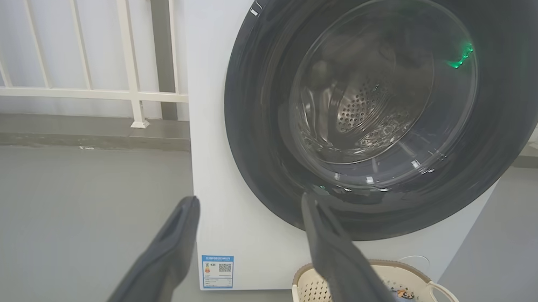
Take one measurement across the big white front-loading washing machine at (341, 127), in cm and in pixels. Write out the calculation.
True size ≈ 53.3 cm
Endpoints: (190, 127), (533, 127)
Size in pixels = 533 - 190 = 343 px
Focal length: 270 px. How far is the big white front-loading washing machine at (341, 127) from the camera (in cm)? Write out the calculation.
Distance from the camera = focal length · true size / size in pixels = 270 · 53.3 / 343 = 42.0 cm
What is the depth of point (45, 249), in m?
0.690
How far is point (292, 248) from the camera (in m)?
0.550
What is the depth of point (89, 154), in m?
1.169
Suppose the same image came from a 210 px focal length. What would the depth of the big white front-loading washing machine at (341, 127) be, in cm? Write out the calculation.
Distance from the camera = focal length · true size / size in pixels = 210 · 53.3 / 343 = 32.6 cm
